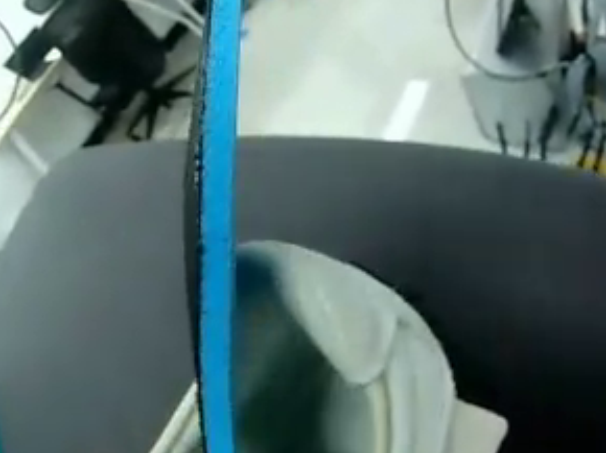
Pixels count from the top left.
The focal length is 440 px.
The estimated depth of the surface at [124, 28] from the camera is 1.93 metres.
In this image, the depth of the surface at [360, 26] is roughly 1.92 metres.
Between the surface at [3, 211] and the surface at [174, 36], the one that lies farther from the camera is the surface at [174, 36].
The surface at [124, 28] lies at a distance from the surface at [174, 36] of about 1.30 metres.
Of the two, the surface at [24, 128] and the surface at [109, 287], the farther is the surface at [24, 128].
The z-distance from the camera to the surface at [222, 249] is 0.09 metres.
